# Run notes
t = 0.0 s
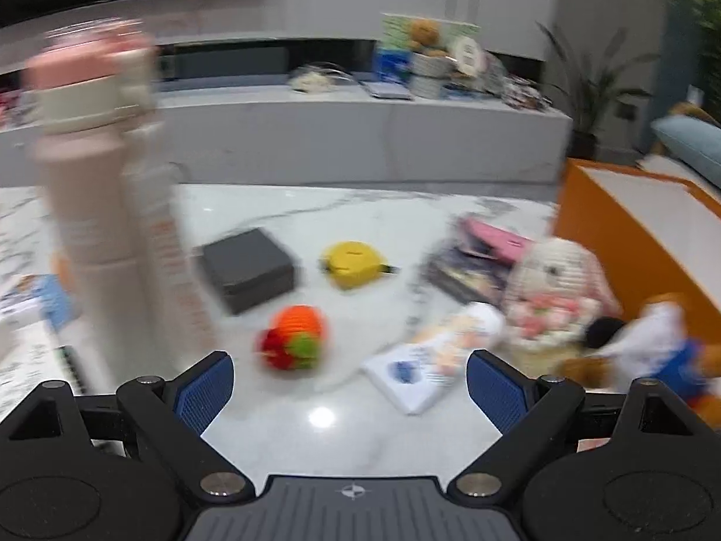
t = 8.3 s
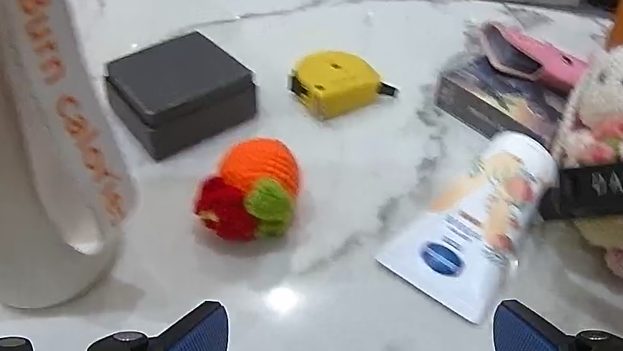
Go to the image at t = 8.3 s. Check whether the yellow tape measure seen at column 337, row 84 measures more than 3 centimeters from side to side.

Yes.

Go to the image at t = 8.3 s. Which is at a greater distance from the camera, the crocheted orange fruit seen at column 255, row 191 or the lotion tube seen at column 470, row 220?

The lotion tube is more distant.

